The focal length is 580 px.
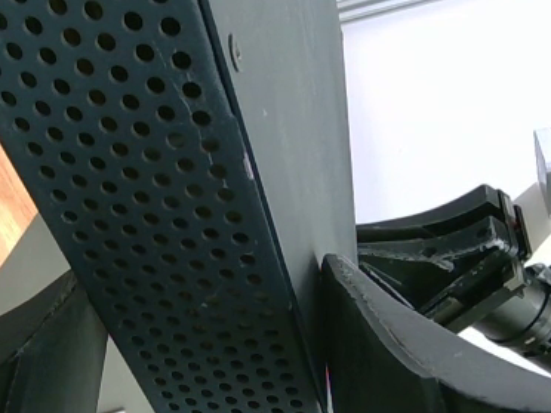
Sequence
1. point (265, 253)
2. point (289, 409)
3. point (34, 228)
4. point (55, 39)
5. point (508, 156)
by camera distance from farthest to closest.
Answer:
point (508, 156), point (34, 228), point (289, 409), point (265, 253), point (55, 39)

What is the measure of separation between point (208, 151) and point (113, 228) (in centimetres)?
2.6

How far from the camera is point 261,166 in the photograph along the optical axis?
0.100 m

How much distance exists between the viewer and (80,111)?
0.092m

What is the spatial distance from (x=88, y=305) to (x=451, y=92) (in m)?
0.880

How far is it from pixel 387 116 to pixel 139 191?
0.871 m

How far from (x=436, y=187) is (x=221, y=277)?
843 millimetres

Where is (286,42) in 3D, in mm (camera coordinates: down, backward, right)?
(-42, -149, 3)

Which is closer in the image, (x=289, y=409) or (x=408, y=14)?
(x=289, y=409)

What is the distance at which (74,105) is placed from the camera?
0.090 meters

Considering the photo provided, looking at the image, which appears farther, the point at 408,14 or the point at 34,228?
the point at 408,14

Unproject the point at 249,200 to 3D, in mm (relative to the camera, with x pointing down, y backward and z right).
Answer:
(-1, -100, -5)

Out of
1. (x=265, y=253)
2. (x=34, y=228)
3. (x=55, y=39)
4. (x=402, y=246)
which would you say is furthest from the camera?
(x=34, y=228)

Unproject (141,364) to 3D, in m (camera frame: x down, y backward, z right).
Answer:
(0.037, -0.132, -0.031)

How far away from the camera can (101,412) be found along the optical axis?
0.578 meters

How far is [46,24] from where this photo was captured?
0.267 ft

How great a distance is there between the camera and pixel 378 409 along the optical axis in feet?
0.312

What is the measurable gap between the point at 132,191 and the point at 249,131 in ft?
0.078

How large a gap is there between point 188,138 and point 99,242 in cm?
3.0

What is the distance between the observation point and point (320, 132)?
20.3 cm

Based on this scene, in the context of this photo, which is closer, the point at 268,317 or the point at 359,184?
the point at 268,317

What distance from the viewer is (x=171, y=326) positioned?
12.2 cm

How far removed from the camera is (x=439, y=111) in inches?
36.26
